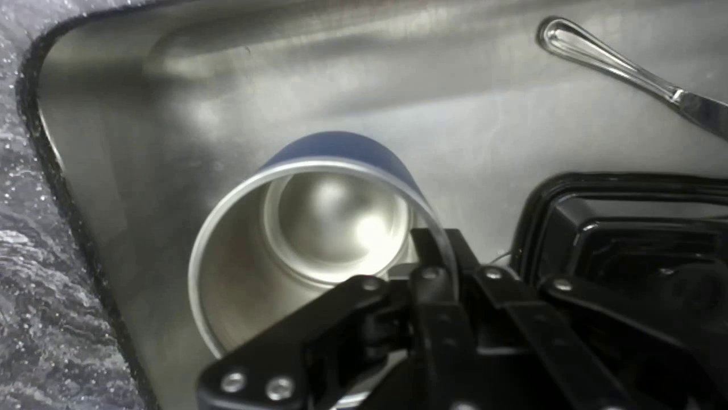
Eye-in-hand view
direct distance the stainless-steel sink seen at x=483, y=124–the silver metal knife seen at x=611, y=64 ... 96 millimeters
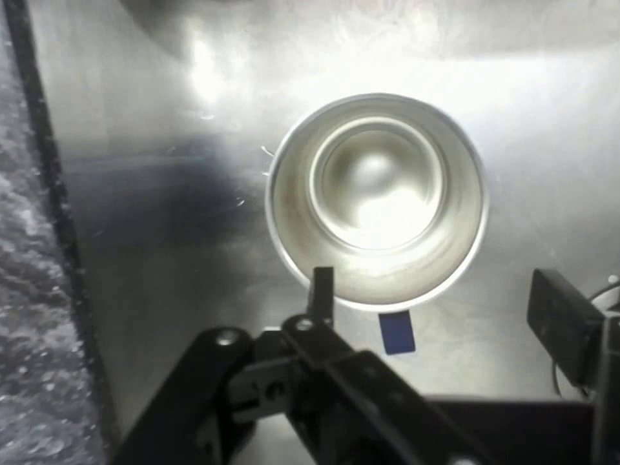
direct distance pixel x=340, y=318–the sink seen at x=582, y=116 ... 181 millimeters
